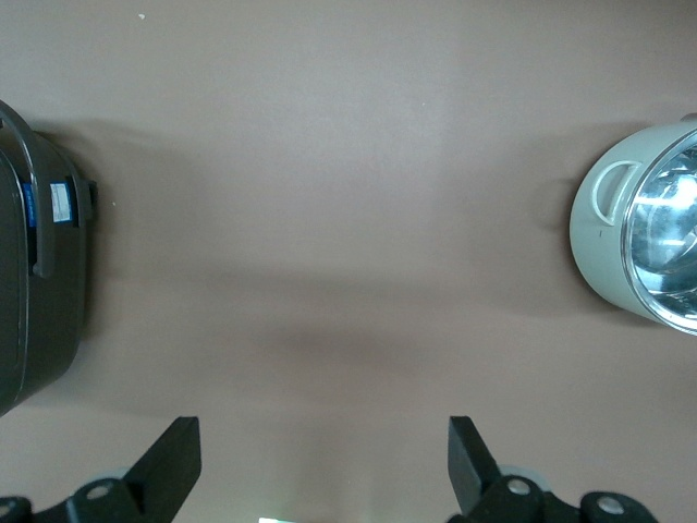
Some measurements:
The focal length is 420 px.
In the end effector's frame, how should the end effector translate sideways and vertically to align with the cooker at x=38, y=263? Left 13.0 inches, then up 1.6 inches.
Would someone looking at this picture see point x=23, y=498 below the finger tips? Yes.
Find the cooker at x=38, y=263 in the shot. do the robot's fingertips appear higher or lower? Lower.
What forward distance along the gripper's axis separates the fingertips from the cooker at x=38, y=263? 11.5 inches.
